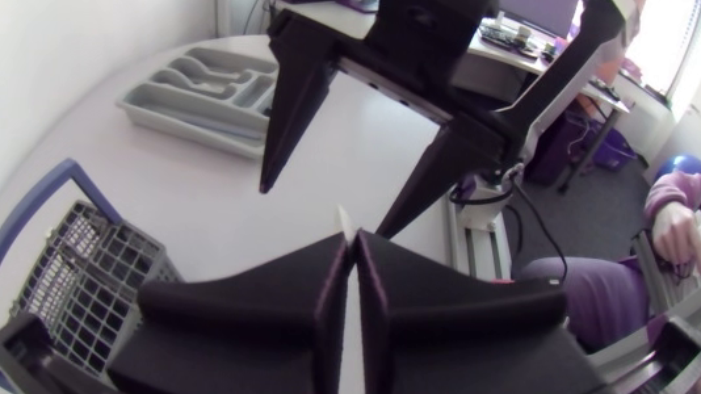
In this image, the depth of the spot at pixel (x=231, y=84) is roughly 527 mm.
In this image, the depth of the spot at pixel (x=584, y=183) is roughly 1730 mm.
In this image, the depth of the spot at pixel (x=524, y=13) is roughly 1302 mm.
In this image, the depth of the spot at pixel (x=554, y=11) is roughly 1218 mm.
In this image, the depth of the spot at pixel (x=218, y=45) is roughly 746 mm.
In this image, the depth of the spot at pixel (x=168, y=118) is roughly 429 mm.
